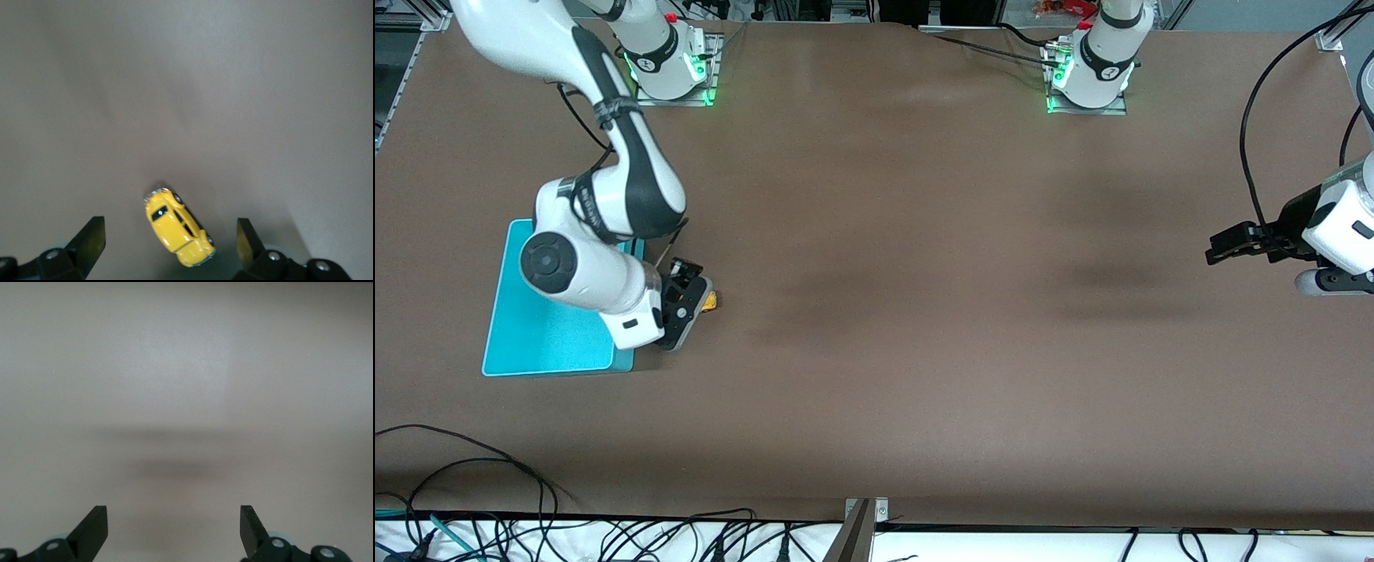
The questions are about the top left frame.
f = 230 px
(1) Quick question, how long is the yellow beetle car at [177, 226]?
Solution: ~10.7 centimeters
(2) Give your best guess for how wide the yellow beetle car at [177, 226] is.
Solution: ~4.9 centimeters
